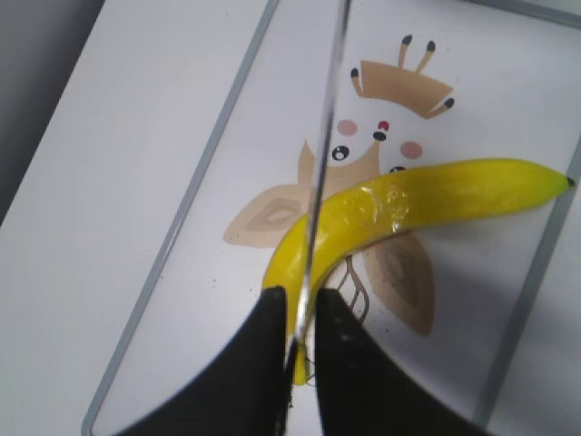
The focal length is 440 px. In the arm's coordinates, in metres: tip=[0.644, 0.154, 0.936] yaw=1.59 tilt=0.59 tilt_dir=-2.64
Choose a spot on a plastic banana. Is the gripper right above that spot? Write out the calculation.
Plastic banana: pixel (388, 204)
Spot straight below the gripper: (374, 298)
Offset right in the picture ≈ 0.012 m
Offset up in the picture ≈ 0.053 m
Picture right, in the arm's axes = (cos(yaw), sin(yaw)) = (cos(1.59), sin(1.59)) = (-0.019, 1.000)
Picture up, in the arm's axes = (-sin(yaw), cos(yaw)) = (-1.000, -0.019)
Move = offset right × picture right + offset up × picture up = 0.012 × (-0.019, 1.000) + 0.053 × (-1.000, -0.019) = (-0.053, 0.011) m
Target = tip + move = (0.644, 0.154) + (-0.053, 0.011) = (0.591, 0.165) m
Distance to move = √((-0.053)² + 0.011²) = 0.054 m
Lined up (within 0.02 m)? 0.054 ≥ 0.02, so no
